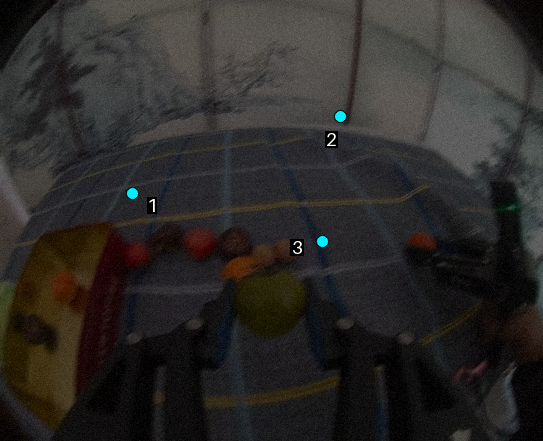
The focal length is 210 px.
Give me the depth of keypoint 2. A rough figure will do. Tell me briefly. Roughly 667 millimetres from the viewpoint.
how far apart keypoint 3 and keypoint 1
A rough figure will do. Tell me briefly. Estimated: 320 millimetres.
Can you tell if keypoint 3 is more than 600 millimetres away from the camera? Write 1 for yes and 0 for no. 0
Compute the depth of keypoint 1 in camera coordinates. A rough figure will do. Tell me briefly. About 305 millimetres.
